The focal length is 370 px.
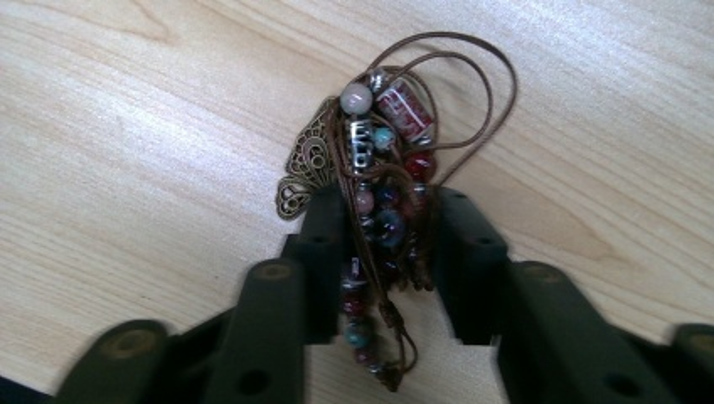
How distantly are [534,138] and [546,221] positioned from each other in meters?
0.025

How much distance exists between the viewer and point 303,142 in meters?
0.104

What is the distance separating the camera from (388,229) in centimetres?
8.8

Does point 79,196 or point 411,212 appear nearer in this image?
point 411,212

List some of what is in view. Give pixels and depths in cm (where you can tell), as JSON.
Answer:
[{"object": "beaded necklace", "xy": [383, 197]}, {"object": "filigree butterfly pendant", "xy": [307, 174], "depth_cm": 10.4}]

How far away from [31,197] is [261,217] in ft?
0.242

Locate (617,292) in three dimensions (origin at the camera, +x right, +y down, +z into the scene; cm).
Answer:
(8.0, 2.8, 11.2)

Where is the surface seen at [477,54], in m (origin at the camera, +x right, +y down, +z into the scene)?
(0.033, -0.040, 0.099)

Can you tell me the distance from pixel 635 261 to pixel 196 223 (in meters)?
0.134

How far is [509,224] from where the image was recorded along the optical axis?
0.109 meters

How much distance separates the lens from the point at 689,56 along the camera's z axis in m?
0.096

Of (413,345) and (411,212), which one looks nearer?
(411,212)

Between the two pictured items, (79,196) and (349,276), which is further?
(79,196)

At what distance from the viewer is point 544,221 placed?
108 millimetres

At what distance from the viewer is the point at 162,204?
112mm

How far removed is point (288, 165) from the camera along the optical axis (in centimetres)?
10.7

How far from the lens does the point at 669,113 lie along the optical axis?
0.099m

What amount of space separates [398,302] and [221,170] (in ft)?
0.211
